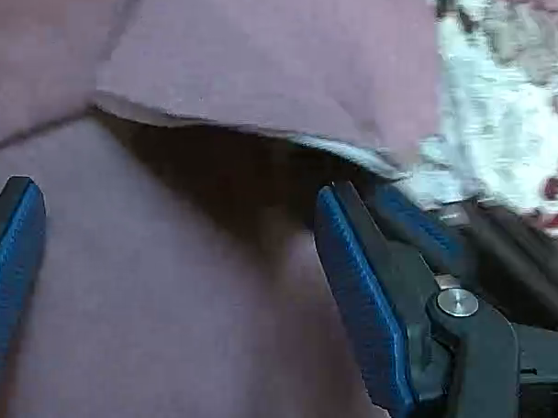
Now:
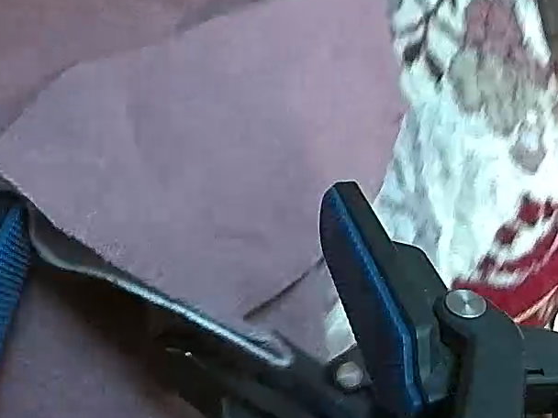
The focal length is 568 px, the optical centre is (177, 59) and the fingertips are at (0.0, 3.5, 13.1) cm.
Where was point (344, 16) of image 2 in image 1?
out of view
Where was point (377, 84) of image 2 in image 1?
[408, 41]
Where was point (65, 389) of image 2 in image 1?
[85, 381]
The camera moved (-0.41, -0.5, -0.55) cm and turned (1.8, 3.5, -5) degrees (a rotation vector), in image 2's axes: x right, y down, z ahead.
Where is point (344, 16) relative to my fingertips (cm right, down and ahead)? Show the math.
Match in image 1: out of view, so can't triangulate
Estimated depth: about 25.3 cm
Right of the camera: about 7.7 cm
Down from the camera: about -2.0 cm
From the fingertips = (right, down, depth) - fingertips = (7.7, -2.0, 25.3) - (0.0, 3.5, 13.1) = (7.7, -5.5, 12.2) cm
Between the fingers? no
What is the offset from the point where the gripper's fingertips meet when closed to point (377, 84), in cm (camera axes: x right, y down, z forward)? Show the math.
Match in image 1: (408, 41)
Lens distortion: too large to triangulate
Estimated depth: about 24.9 cm
Right of the camera: about 9.2 cm
Down from the camera: about 1.2 cm
From the fingertips = (right, down, depth) - fingertips = (9.2, 1.2, 24.9) - (0.0, 3.5, 13.1) = (9.2, -2.3, 11.8) cm
Between the fingers? no
